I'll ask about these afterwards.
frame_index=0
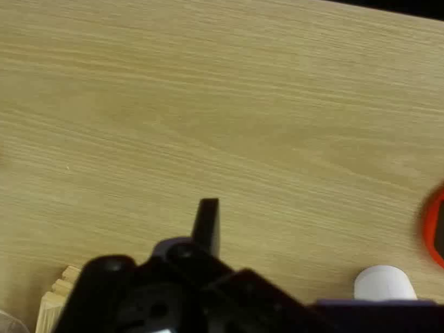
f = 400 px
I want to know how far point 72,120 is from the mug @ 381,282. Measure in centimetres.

Around 38.6 cm.

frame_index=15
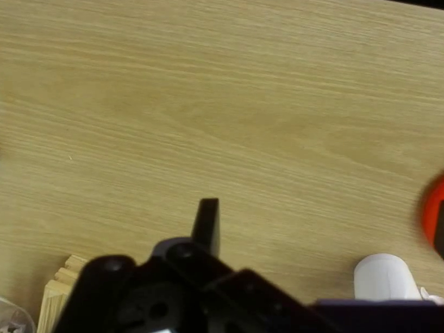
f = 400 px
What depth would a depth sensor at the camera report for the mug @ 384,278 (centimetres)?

Close to 41.5 cm.

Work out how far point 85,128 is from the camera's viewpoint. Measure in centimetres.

It's 46.9 cm away.

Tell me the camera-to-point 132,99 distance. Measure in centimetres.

I'd estimate 44.2 cm.

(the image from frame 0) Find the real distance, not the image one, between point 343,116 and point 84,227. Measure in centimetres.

That's roughly 34.6 cm.

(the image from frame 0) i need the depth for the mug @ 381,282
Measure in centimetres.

42.4 cm.

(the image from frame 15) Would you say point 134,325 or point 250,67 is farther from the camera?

Point 250,67 is more distant.

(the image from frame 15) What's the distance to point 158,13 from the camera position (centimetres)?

Roughly 39.7 cm from the viewpoint.

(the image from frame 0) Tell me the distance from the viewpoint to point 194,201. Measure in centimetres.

Close to 47.1 cm.

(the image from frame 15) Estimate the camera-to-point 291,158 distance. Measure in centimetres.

43.2 cm or so.

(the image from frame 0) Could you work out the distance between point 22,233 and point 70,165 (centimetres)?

Around 13.4 cm, point to point.

